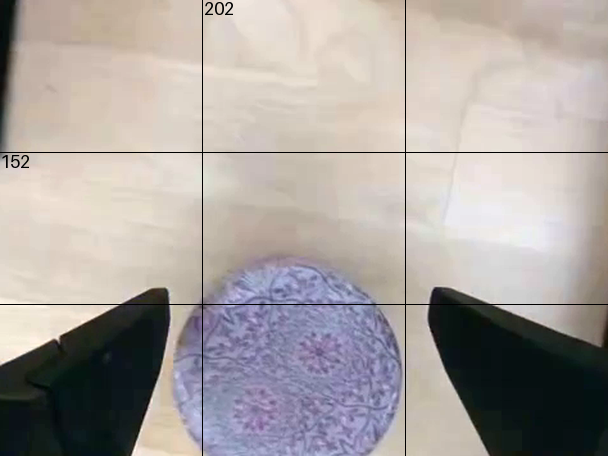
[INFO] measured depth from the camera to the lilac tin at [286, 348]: 0.117 m.
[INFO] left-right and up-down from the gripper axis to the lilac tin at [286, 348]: Left by 0.002 m, down by 0.016 m.
